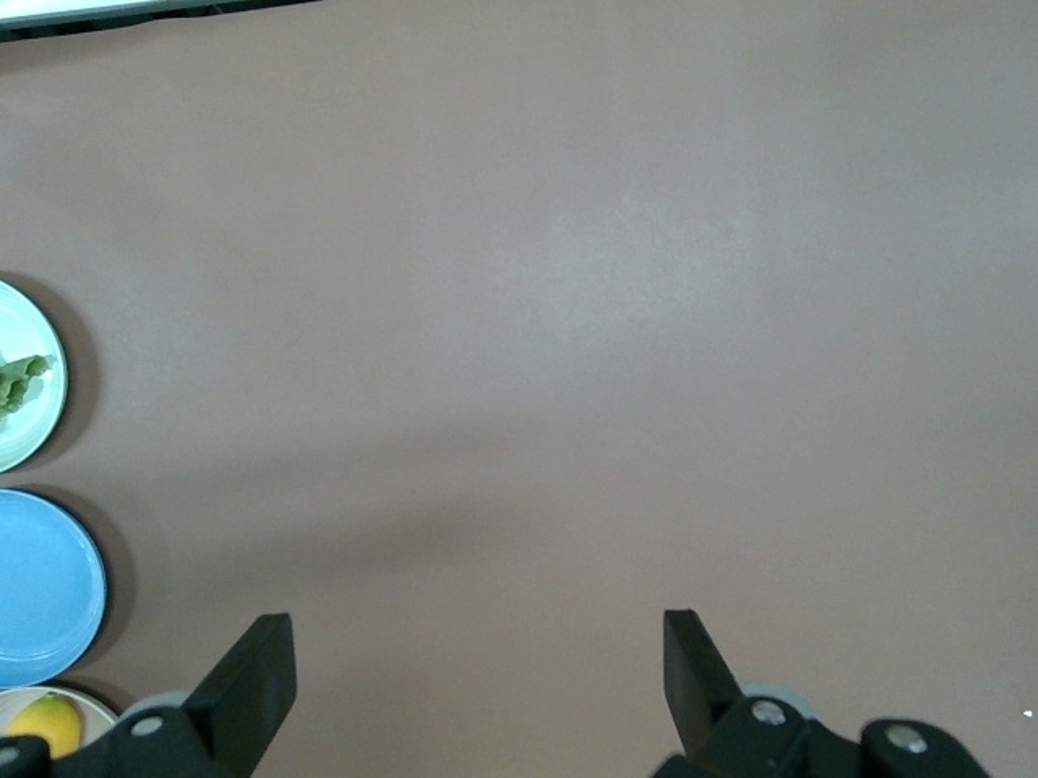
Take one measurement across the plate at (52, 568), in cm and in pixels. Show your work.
Actual size ≈ 16.9 cm
Edge pixels: (53, 504), (53, 676)
Apparent size = 676 − 504 = 172 px
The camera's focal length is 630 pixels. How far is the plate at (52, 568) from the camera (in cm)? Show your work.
Depth = focal length × actual size / apparent size = 630 × 16.9 / 172 = 61.9 cm
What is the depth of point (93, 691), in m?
0.63
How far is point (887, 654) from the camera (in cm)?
63.0
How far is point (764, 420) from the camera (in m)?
0.61
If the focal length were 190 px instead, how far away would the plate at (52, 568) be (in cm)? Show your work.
Depth = focal length × actual size / apparent size = 190 × 16.9 / 172 = 18.7 cm
